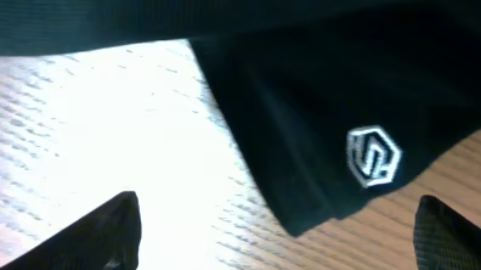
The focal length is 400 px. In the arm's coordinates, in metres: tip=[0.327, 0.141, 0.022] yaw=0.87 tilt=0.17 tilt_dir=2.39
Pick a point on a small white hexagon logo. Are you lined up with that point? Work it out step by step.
Small white hexagon logo: pixel (373, 156)
Going straight down, the gripper lands at: (277, 186)
Offset right in the image ≈ 0.026 m
Offset up in the image ≈ 0.011 m
Image right, in the arm's axes = (cos(yaw), sin(yaw)) = (cos(0.87), sin(0.87)) = (0.645, 0.764)
Image up, in the arm's axes = (-sin(yaw), cos(yaw)) = (-0.764, 0.645)
Move = offset right · image right + offset up · image up = 0.026 · (0.645, 0.764) + 0.011 · (-0.764, 0.645) = (0.008, 0.027) m
New position = tip + move = (0.327, 0.141) + (0.008, 0.027) = (0.335, 0.168) m
Distance to move = √(0.008² + 0.027²) = 0.028 m
Lined up (within 0.02 m)? 0.028 ≥ 0.02, so no
